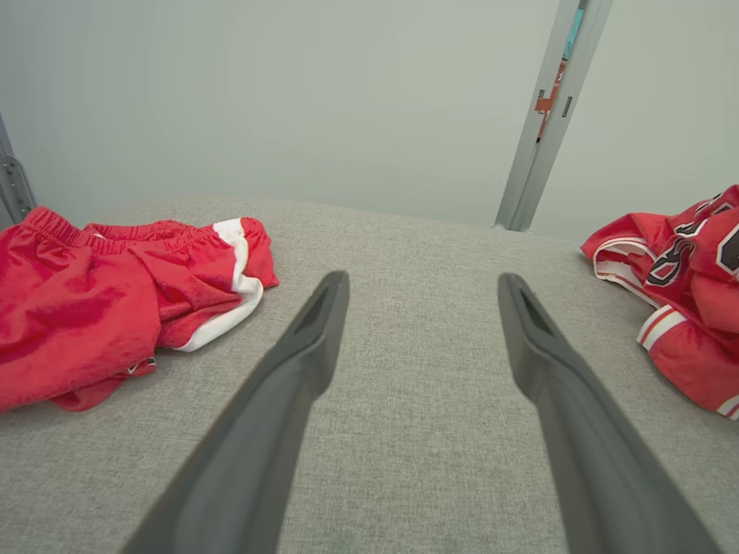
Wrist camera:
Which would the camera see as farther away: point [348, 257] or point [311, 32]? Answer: point [311, 32]
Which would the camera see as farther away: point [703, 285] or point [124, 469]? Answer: point [703, 285]
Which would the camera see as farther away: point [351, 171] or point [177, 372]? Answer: point [351, 171]
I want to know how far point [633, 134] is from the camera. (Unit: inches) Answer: approx. 24.5 inches
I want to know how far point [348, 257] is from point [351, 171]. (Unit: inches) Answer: approx. 16.6 inches
